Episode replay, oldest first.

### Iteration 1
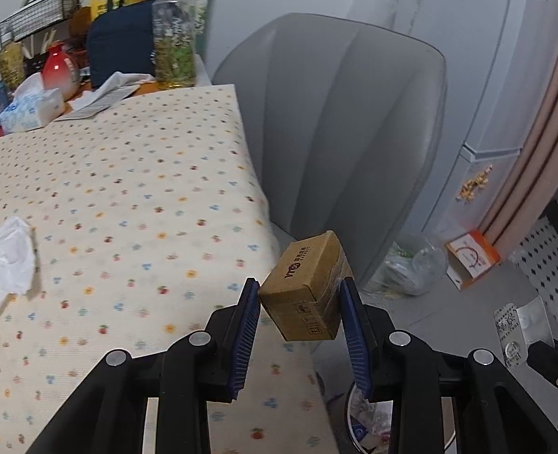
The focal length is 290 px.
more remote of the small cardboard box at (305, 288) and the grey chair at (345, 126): The grey chair
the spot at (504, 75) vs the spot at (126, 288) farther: The spot at (504, 75)
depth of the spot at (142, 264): 21.0 cm

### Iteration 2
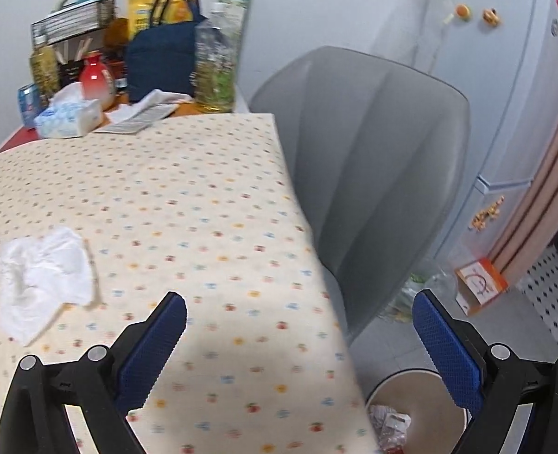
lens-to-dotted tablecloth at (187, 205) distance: 32.4 cm
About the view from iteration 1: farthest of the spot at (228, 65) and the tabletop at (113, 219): The spot at (228, 65)
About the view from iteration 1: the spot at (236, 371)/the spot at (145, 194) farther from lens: The spot at (145, 194)

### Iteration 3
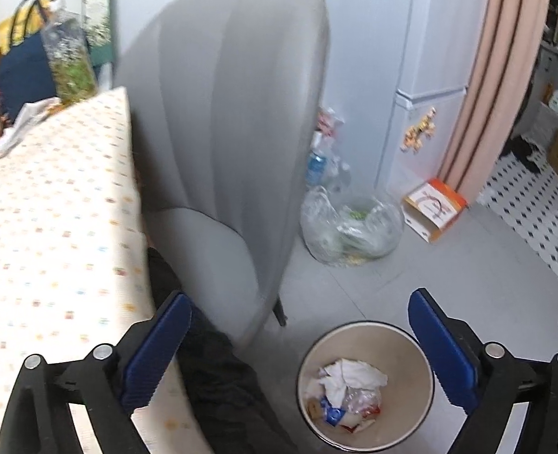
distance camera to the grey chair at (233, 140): 45.9 cm
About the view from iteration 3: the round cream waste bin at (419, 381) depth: 43.2 cm
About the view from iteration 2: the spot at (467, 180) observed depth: 83.1 cm
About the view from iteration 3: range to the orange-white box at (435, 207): 107.2 cm
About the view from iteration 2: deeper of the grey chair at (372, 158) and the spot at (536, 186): The spot at (536, 186)
